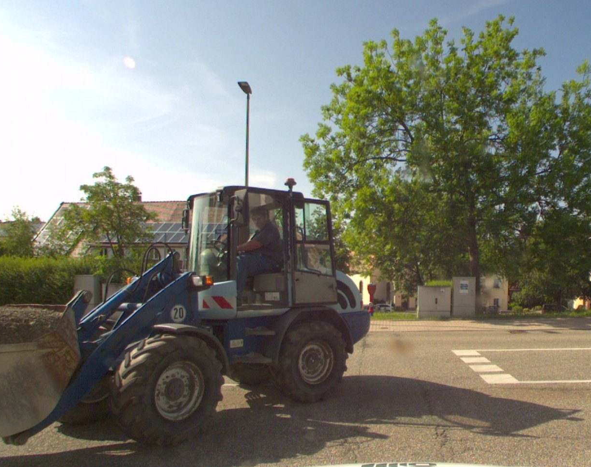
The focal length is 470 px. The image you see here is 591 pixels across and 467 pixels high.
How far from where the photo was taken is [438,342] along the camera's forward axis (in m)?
10.5

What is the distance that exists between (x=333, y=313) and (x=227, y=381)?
6.06ft

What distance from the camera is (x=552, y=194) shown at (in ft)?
51.3

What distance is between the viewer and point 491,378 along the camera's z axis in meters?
6.65

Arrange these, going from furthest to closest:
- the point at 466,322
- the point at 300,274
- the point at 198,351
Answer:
the point at 466,322, the point at 300,274, the point at 198,351

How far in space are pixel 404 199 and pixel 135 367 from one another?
14.3 m

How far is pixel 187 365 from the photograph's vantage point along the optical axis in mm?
5099

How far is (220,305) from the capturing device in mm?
5880

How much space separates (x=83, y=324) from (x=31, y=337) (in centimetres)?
43

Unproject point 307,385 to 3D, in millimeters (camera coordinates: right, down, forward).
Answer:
(157, 1878, 5802)

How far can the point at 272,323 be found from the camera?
243 inches

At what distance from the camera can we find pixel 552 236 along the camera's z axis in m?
14.7

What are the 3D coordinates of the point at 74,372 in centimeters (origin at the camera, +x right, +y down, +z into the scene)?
(-168, 109, 401)

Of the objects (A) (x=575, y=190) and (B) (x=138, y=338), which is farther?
(A) (x=575, y=190)

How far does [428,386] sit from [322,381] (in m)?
1.60

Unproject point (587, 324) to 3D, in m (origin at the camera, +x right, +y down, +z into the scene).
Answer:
(8.88, 2.69, 12.74)

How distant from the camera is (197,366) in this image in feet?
16.4

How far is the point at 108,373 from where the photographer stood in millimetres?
4750

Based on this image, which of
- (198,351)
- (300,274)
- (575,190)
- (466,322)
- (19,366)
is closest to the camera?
(19,366)

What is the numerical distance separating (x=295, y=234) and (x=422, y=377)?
3.02 m

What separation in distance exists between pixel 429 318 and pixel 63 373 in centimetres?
1301

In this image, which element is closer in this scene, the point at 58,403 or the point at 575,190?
the point at 58,403

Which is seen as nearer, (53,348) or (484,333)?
(53,348)
